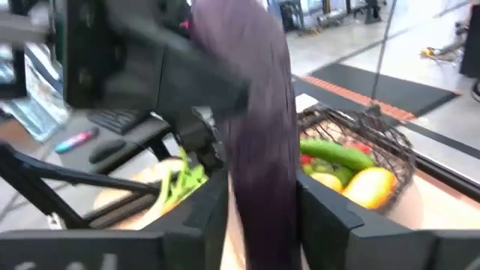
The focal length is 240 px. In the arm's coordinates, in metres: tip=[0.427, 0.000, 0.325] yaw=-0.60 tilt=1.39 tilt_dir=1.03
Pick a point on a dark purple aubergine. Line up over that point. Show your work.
Dark purple aubergine: pixel (237, 32)
Going straight down, the gripper lands at: (261, 178)
Offset right in the image ~ 0.009 m, after correcting for the viewing angle (in raw pixels, the point is left of the landing spot)
Offset up in the image ~ 0.006 m
Image right, in the arm's axes = (cos(yaw), sin(yaw)) = (cos(-0.60), sin(-0.60)) = (0.825, -0.565)
Image up, in the arm's axes = (-sin(yaw), cos(yaw)) = (0.565, 0.825)
Move = offset right * image right + offset up * image up = 0.009 * (0.825, -0.565) + 0.006 * (0.565, 0.825) = (0.011, 0.000) m
Goal = tip + move = (0.427, 0.000) + (0.011, 0.000) = (0.438, 0.000) m
Distance to move = sqrt(0.011**2 + 0.000**2) = 0.011 m
Already lined up (within 0.02 m)? 0.011 < 0.02, so yes
